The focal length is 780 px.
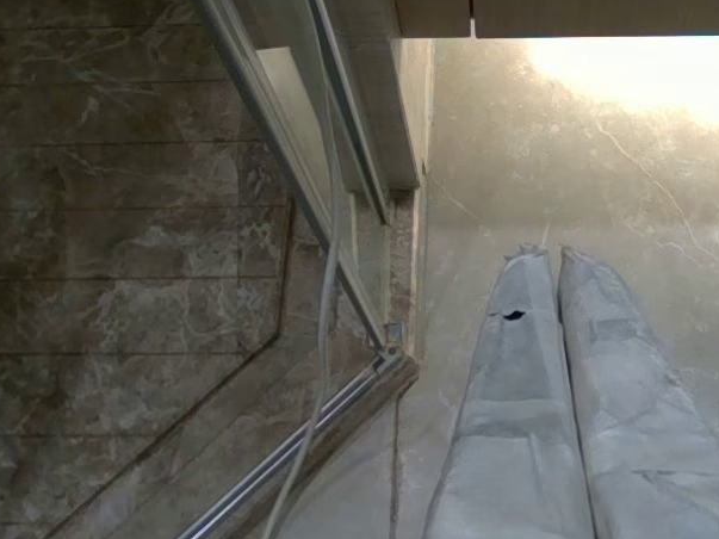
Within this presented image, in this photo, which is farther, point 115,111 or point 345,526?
point 115,111

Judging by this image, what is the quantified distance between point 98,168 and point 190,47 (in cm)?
17.9

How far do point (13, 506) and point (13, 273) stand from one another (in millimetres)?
239

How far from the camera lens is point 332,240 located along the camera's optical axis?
20.32 inches

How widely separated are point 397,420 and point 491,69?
0.423 metres

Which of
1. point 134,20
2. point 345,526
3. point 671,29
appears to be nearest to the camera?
point 671,29

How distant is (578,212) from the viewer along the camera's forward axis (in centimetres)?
79.4

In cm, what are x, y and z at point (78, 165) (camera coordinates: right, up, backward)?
(-30.1, 11.0, -88.9)

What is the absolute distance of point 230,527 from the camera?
0.689 meters

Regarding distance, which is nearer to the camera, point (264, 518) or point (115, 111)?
point (264, 518)

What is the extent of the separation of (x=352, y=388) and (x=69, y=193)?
1.269 feet

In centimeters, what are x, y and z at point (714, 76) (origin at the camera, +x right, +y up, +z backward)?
(40.2, 22.1, -83.0)

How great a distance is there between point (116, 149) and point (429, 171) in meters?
0.342

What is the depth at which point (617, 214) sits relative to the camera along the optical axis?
0.786 m

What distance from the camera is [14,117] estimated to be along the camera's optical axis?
3.049 feet

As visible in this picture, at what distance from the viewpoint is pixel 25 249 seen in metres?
0.850

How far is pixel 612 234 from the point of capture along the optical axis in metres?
0.777

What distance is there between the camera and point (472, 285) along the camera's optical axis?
783 mm

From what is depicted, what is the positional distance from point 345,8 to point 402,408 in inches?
14.71

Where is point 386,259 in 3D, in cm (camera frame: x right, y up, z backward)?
(2.7, 0.8, -76.8)

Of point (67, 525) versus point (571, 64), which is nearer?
point (67, 525)

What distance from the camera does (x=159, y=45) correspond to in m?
0.941

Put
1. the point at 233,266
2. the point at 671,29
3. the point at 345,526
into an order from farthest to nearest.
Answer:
the point at 233,266
the point at 345,526
the point at 671,29
